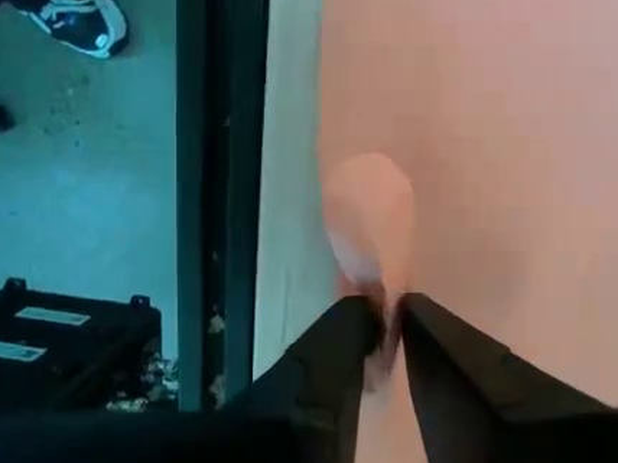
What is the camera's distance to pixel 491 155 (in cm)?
10.2

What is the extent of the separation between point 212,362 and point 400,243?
0.211 feet

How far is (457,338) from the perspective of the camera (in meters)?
0.078

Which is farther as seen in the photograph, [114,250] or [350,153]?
[114,250]

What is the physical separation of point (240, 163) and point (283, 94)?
0.064 ft

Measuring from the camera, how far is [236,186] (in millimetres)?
114

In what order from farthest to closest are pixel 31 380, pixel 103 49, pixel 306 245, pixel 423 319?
pixel 103 49, pixel 31 380, pixel 306 245, pixel 423 319

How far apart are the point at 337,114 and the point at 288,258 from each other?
0.035 meters

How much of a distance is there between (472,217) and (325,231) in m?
0.034

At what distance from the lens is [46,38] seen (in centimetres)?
85.1

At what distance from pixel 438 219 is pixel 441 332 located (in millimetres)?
33

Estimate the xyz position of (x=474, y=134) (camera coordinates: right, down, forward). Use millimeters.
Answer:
(36, -21, 101)

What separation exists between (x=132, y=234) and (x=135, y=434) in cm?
96.0

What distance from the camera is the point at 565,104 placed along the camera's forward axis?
9.7cm

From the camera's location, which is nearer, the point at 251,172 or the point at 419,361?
the point at 419,361

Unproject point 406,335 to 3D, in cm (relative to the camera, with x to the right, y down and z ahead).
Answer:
(2.0, 2.1, 9.6)

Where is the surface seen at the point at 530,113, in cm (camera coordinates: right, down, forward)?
(4.8, -2.6, 9.8)

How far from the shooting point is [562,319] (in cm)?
11.3

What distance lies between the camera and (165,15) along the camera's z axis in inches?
31.66

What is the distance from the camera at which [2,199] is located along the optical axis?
965 mm

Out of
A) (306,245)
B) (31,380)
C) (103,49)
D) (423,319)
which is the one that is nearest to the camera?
(423,319)

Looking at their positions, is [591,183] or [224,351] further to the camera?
[224,351]

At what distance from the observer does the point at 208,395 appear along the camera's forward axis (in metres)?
0.135
